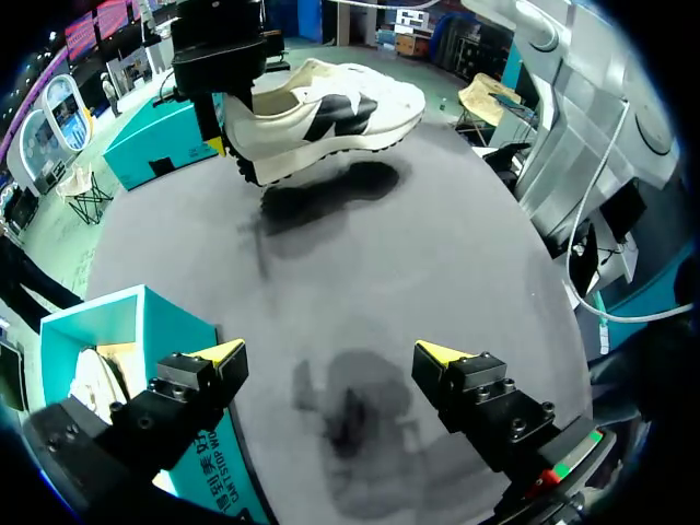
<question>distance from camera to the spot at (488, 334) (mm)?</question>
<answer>Its depth is about 267 millimeters.</answer>
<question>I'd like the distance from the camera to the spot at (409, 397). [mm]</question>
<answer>Estimated at 232 millimeters.</answer>
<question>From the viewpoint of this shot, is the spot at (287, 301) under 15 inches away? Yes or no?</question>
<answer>yes</answer>
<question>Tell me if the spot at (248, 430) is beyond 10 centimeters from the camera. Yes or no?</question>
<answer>yes</answer>
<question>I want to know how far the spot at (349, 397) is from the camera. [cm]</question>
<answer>That's 23.2 centimeters.</answer>
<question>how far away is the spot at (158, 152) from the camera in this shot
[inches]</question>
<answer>About 13.8 inches.</answer>
